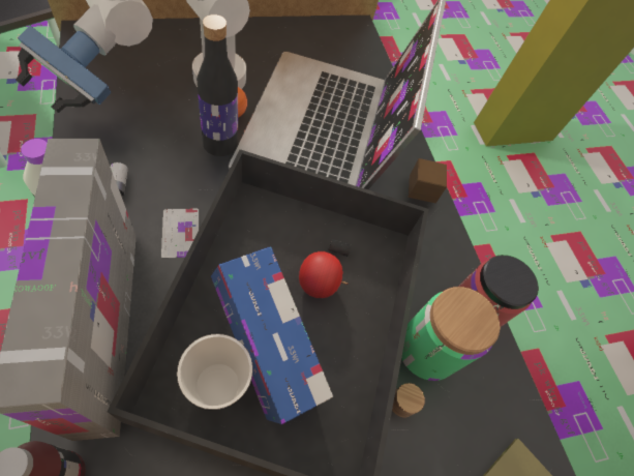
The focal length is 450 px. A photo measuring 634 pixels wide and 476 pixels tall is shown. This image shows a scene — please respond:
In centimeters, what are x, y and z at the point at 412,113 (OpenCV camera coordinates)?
(12.9, -17.0, 61.8)

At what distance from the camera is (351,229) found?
2.389 feet

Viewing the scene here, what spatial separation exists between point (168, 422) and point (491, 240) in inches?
52.25

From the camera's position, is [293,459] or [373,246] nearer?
[293,459]

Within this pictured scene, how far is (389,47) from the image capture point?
2057 mm

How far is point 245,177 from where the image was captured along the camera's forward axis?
2.391 ft

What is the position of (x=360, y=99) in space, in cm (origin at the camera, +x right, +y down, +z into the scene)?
(8.3, -26.6, 87.1)

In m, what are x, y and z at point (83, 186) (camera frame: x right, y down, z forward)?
(-0.239, -0.053, 0.452)

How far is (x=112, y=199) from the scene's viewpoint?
53.2 cm

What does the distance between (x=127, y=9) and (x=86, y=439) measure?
1.986 ft

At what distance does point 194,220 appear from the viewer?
27.33 inches

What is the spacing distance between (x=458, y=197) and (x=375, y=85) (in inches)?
34.55

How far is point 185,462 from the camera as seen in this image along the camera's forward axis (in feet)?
1.731

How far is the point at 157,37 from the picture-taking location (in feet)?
2.937

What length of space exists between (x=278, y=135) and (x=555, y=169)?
1.437m

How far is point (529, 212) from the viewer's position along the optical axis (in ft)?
5.508

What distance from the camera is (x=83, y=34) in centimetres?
67.4

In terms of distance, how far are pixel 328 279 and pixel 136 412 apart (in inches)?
11.52

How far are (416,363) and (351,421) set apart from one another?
0.113 m

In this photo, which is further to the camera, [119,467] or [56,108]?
[56,108]
